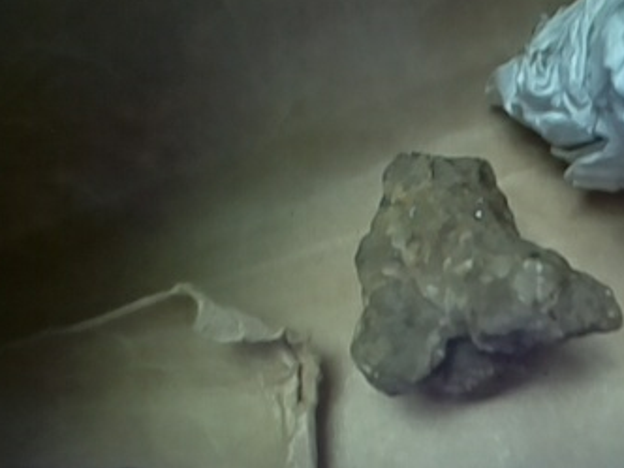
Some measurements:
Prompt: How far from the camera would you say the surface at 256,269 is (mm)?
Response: 109 millimeters.

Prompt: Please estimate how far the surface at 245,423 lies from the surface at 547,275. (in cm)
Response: 5.5 centimeters.

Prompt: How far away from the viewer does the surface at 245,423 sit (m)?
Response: 0.100 meters.

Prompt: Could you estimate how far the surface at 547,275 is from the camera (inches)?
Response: 2.8 inches.

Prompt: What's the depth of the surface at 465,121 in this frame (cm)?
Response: 11.0 centimeters.

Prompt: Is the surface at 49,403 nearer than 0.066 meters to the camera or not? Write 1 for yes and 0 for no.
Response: 0

